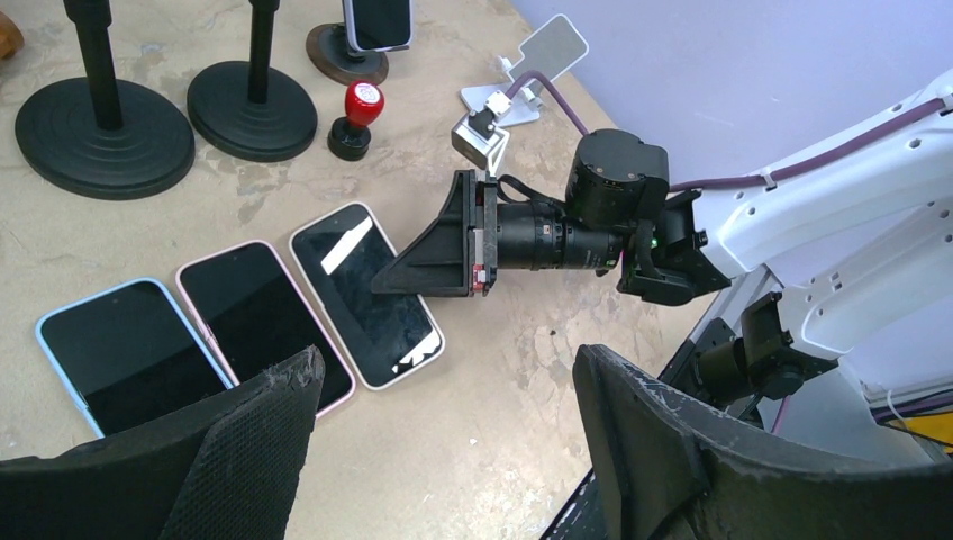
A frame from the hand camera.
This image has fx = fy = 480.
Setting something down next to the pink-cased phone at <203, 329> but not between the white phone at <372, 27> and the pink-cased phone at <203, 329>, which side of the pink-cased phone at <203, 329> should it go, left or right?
Left.
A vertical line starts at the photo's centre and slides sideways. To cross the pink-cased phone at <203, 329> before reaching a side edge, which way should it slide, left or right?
Left.
